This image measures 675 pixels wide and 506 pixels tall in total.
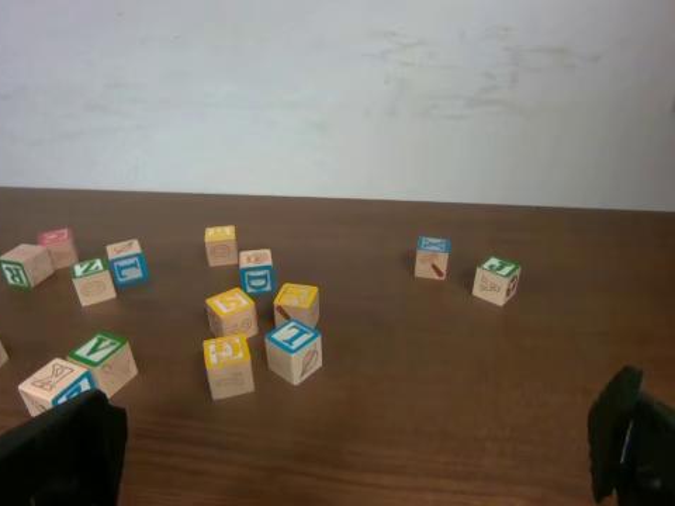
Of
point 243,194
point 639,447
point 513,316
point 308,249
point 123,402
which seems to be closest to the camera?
point 639,447

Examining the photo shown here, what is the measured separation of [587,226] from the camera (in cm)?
55.6

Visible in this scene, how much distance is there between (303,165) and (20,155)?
0.412m

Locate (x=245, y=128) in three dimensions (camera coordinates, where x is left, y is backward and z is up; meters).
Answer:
(0.121, -0.597, 0.163)

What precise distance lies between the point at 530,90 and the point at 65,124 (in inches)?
23.89

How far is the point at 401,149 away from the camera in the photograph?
59.1cm

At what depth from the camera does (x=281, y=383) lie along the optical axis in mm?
333

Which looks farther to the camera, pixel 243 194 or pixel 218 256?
pixel 243 194

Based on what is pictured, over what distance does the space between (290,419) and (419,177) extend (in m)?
0.395

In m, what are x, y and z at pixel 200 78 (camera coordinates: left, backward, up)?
(0.172, -0.569, 0.220)

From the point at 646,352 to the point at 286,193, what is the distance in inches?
17.73

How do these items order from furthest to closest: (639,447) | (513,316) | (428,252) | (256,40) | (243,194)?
(243,194)
(256,40)
(428,252)
(513,316)
(639,447)

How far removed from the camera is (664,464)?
73 millimetres

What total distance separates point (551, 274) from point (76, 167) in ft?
2.089

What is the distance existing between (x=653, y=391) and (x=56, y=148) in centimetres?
73.7

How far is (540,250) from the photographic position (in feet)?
1.652

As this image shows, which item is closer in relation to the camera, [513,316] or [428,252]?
[513,316]

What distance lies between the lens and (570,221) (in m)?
0.568

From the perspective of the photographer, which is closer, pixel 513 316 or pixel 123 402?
pixel 123 402

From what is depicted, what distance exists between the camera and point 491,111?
0.555m

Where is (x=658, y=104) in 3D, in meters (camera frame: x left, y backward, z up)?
(-0.375, -0.529, 0.173)

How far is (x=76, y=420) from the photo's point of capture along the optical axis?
0.078 meters

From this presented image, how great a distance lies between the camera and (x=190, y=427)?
0.299 meters
